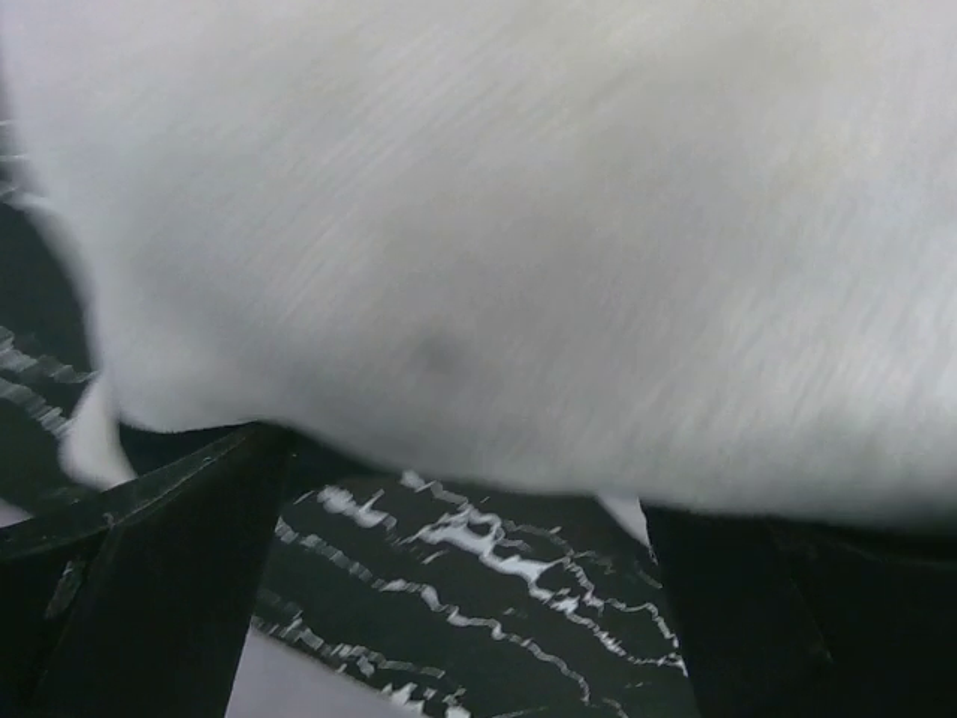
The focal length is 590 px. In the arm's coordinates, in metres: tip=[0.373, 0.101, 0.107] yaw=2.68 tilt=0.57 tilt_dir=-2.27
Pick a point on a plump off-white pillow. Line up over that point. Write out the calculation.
Plump off-white pillow: at (622, 247)
Spot straight below the gripper: (433, 346)
Offset right in the image ≈ 0.016 m
Offset up in the image ≈ 0.054 m
Image right, in the arm's axes = (cos(yaw), sin(yaw)) = (cos(2.68), sin(2.68)) = (-0.895, 0.445)
Image up, in the arm's axes = (-sin(yaw), cos(yaw)) = (-0.445, -0.895)
Move = offset right × image right + offset up × image up = 0.016 × (-0.895, 0.445) + 0.054 × (-0.445, -0.895) = (-0.038, -0.041) m
Target = tip + move = (0.373, 0.101) + (-0.038, -0.041) = (0.335, 0.060) m
Length of the move = √((-0.038)² + (-0.041)²) = 0.056 m
Already lined up (within 0.02 m)? 0.056 ≥ 0.02, so no
